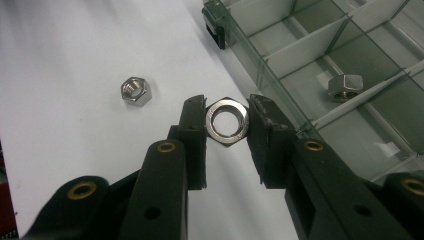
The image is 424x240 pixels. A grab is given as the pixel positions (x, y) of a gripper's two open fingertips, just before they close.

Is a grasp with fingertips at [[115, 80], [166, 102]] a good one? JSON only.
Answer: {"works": true}

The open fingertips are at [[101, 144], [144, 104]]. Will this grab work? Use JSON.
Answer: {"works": false, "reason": "finger_hits_object"}

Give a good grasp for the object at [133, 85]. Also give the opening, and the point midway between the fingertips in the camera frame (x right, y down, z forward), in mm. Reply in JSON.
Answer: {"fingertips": [[117, 112], [158, 76]], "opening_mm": 45, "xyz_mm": [-60, -21, 179]}

